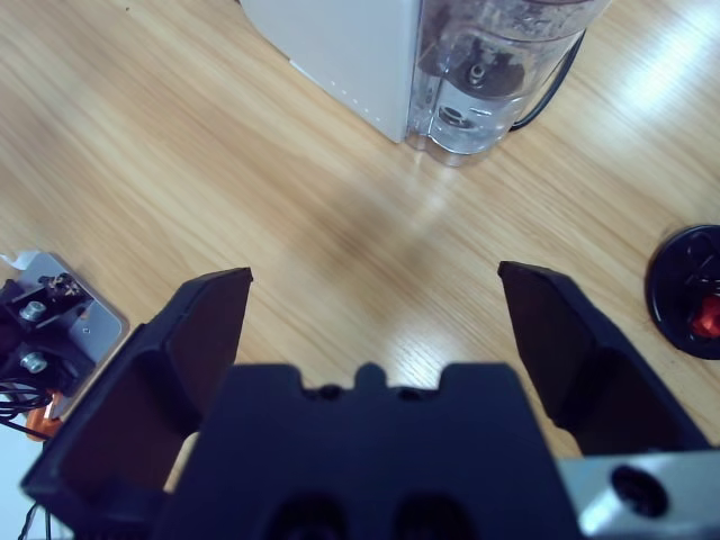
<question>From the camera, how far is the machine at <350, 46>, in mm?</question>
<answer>212</answer>
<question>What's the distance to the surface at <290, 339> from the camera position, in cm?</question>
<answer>28.9</answer>
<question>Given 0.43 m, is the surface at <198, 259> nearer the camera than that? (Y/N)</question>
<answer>Y.</answer>
